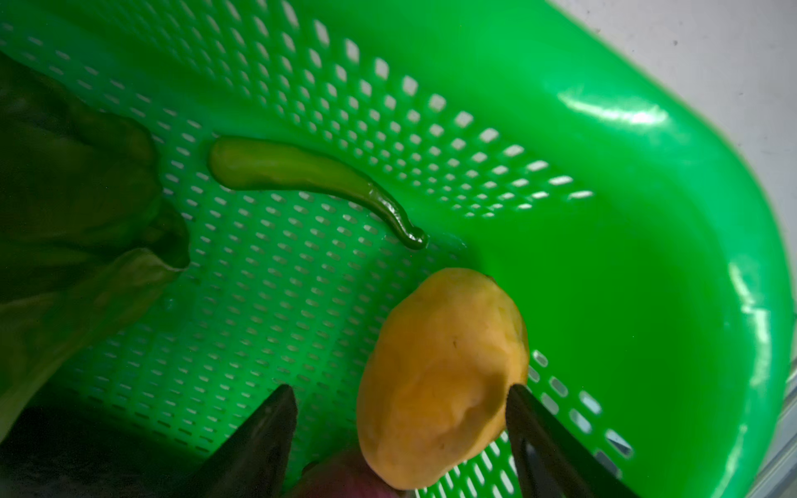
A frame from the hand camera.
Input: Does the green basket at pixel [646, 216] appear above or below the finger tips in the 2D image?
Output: Above.
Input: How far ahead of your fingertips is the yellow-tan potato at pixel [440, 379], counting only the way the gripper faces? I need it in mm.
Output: 6 mm.
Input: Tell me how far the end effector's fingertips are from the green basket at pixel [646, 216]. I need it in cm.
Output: 8.6 cm.
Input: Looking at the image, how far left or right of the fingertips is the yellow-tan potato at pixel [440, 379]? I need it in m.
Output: Right 0.015 m.
